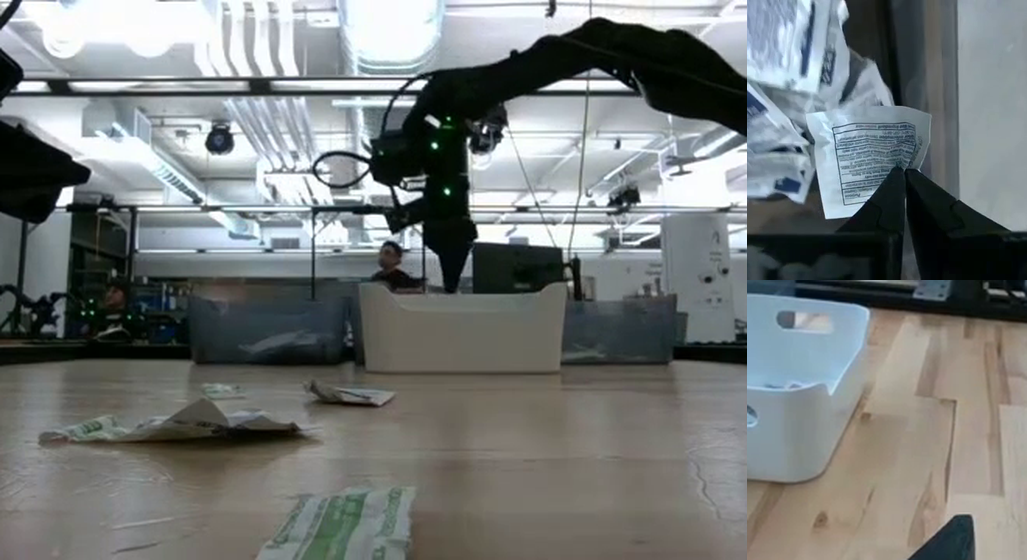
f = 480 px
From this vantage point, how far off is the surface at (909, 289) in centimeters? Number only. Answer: 75.8
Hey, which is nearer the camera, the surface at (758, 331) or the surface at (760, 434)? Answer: surface at (760, 434)
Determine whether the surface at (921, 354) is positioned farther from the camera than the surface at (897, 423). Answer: yes
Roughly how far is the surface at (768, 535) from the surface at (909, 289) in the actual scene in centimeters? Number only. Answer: 52.3
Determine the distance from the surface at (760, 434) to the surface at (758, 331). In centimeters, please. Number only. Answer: 19.5
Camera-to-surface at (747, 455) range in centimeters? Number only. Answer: 36.1
